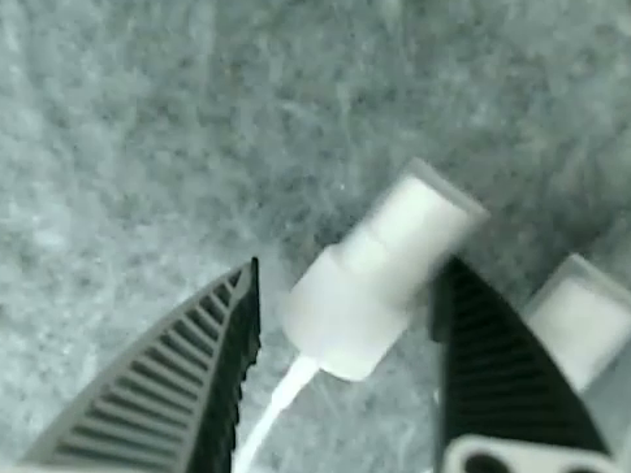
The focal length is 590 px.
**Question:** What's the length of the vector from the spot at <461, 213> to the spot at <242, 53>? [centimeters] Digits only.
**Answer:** 5.2

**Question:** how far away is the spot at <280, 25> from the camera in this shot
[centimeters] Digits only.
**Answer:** 11.0

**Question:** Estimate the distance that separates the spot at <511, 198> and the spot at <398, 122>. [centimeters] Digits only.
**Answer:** 2.7

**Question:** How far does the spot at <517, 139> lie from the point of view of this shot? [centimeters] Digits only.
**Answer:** 11.3

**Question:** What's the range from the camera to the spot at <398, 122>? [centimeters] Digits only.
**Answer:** 11.4

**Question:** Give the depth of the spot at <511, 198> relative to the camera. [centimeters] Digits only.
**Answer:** 11.7

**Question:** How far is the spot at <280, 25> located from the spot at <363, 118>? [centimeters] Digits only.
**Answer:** 2.4

